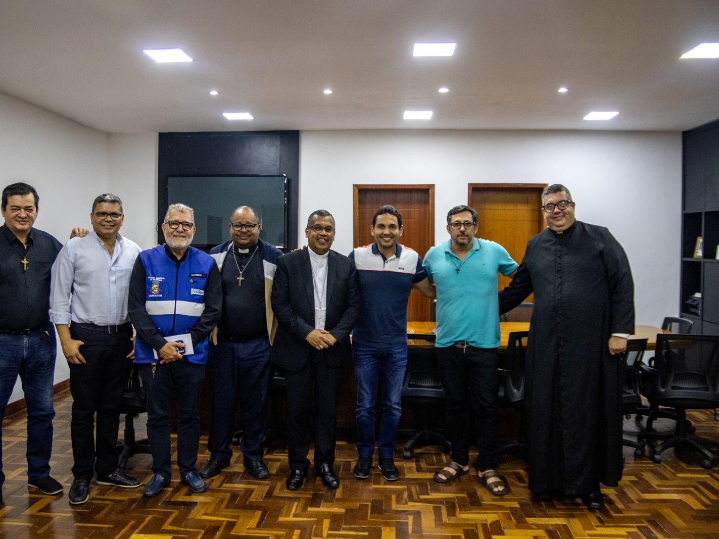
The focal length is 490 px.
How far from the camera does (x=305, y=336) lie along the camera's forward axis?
2.97m

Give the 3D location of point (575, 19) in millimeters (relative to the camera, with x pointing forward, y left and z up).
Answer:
(3245, -1422, 1647)

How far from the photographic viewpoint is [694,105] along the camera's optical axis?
17.0 feet

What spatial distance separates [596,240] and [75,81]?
4533 mm

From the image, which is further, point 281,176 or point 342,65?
point 281,176

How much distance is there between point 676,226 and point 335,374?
18.4ft

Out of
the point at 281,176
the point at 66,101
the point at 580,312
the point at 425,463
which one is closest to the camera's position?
the point at 580,312

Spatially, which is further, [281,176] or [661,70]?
[281,176]

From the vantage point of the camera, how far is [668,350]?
12.1 feet

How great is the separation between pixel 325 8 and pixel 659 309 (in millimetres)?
5834

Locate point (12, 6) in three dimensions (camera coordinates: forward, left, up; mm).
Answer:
(2997, 2193, 1665)

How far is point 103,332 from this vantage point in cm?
287

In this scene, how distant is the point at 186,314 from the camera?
2941 mm

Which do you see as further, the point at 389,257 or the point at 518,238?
the point at 518,238

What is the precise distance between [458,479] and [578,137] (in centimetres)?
496

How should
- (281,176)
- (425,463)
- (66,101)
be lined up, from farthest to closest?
(281,176) → (66,101) → (425,463)

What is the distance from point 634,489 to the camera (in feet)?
10.7

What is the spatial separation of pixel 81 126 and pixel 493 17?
5.18 metres

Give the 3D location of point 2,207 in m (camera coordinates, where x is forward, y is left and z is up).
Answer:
(2.86, 2.16, 0.37)

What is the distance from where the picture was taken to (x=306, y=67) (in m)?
4.08

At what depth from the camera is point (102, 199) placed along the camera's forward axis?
9.56 ft

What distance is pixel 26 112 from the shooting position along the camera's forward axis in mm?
4945

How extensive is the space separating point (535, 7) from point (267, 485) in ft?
11.5
